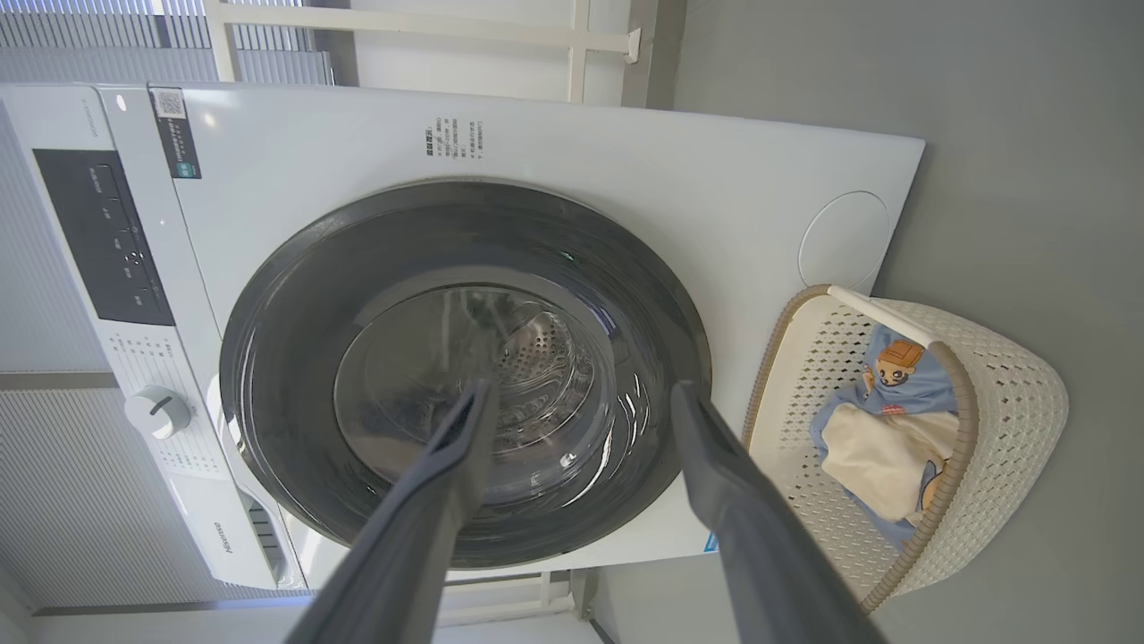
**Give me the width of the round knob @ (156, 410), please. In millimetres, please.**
50 millimetres wide.

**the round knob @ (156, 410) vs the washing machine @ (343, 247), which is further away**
the round knob

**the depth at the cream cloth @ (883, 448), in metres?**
The camera is 0.382 metres from the cream cloth @ (883, 448).

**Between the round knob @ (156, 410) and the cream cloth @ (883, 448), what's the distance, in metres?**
The distance is about 0.671 metres.

